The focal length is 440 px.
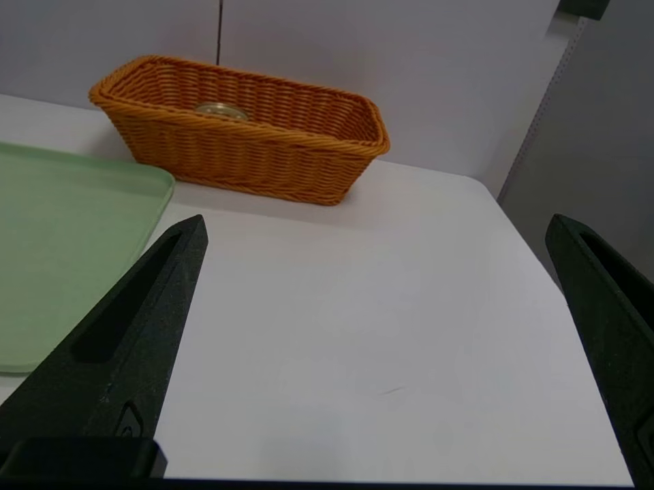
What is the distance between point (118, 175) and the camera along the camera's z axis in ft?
1.50

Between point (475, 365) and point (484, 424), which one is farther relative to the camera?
point (475, 365)

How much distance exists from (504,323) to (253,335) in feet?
0.72

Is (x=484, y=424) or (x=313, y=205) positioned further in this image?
(x=313, y=205)

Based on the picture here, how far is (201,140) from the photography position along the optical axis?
43.2 centimetres

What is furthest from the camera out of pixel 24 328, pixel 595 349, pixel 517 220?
pixel 517 220

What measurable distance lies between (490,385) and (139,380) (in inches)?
11.56

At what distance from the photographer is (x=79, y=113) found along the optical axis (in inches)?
22.39

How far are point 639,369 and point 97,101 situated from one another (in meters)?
0.44

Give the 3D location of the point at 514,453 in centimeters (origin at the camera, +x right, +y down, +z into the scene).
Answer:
(11.8, 13.1, 27.2)

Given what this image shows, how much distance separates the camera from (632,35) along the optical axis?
60.8 centimetres

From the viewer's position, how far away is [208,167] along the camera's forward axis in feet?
1.53

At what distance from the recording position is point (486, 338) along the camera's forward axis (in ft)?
1.18

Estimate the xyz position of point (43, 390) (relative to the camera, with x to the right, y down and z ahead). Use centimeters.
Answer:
(-4.3, 2.2, 6.7)

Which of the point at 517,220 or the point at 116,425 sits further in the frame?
the point at 517,220

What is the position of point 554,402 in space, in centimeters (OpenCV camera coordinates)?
(16.6, 11.5, 31.5)

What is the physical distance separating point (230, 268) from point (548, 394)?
265 millimetres

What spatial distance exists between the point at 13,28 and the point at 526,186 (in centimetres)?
74.8

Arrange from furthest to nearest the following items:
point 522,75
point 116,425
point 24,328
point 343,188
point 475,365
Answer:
point 522,75 > point 343,188 > point 475,365 > point 24,328 > point 116,425

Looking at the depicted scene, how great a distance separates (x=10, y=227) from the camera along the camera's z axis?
355 mm

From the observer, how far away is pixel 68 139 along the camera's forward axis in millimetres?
504

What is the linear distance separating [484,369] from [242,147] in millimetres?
297

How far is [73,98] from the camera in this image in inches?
22.99
